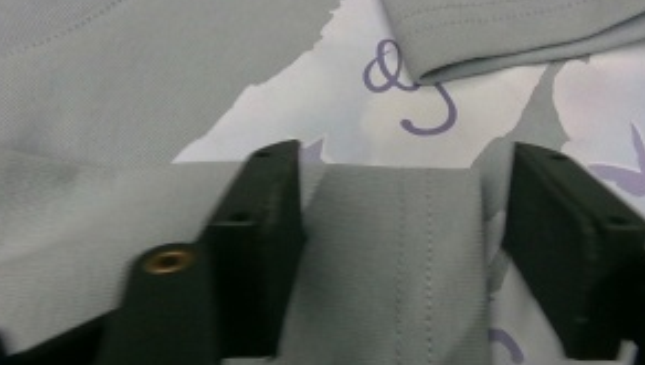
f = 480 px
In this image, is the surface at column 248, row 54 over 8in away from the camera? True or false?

False.

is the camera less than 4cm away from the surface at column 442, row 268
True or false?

False.

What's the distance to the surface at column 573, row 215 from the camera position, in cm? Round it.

7

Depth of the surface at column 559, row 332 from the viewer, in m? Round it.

0.07

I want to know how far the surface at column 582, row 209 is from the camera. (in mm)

70

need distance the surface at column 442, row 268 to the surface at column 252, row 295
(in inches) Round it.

2

